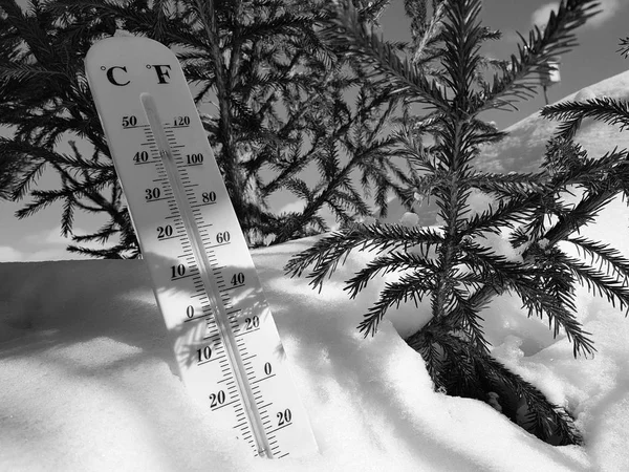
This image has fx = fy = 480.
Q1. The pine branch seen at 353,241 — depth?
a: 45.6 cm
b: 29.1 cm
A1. b: 29.1 cm

